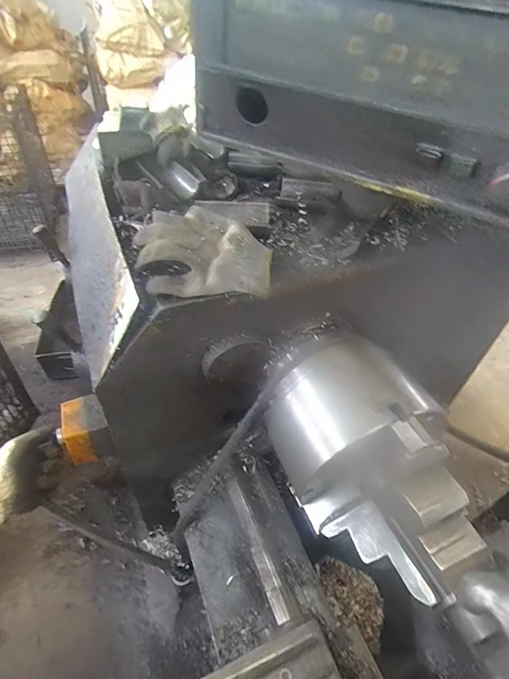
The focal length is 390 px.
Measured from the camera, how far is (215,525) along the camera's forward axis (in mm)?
643

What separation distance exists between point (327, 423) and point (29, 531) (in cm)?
130.1

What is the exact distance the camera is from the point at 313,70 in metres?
0.41

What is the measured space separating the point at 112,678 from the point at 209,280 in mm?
1265

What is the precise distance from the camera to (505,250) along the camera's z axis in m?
0.64

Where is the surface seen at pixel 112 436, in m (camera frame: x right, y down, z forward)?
(-0.203, 0.140, 0.558)

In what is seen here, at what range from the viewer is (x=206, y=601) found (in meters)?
0.58

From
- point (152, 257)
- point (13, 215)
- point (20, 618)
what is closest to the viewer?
point (152, 257)

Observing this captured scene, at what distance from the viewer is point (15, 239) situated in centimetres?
205.0

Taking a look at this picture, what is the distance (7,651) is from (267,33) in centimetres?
154.7

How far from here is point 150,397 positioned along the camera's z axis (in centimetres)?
52.6

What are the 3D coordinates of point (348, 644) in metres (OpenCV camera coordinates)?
(0.114, 0.373, 0.476)

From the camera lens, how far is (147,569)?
1245 millimetres

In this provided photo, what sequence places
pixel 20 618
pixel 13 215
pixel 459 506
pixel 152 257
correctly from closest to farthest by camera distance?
pixel 459 506, pixel 152 257, pixel 20 618, pixel 13 215

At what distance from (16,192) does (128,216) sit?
2094 mm

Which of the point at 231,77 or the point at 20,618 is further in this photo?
the point at 20,618

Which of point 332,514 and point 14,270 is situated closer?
point 332,514

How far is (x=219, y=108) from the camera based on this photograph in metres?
0.50

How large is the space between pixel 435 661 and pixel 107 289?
0.65 m

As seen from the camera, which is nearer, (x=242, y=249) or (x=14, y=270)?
(x=242, y=249)

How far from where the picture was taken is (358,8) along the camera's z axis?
0.37 m

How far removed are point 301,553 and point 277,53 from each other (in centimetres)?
62.8

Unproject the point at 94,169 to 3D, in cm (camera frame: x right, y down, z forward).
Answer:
(-28.0, -29.8, 68.0)
